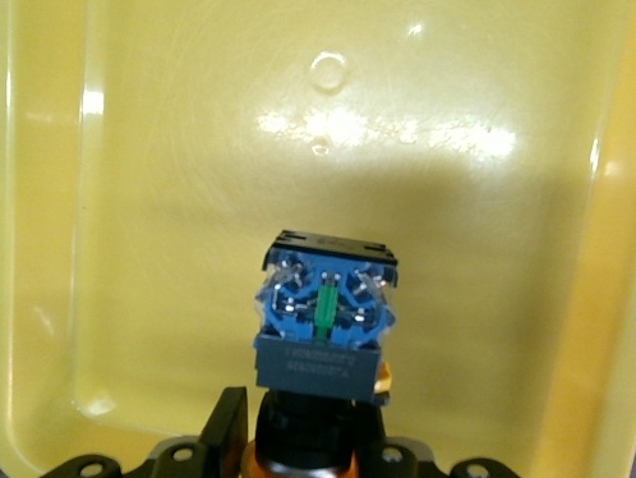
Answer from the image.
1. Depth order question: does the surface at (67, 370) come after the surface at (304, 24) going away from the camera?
Yes
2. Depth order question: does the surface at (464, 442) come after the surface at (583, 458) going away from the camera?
Yes
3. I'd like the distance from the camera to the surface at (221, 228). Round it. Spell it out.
Twenty-two centimetres
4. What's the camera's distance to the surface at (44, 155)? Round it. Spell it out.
Twenty-one centimetres
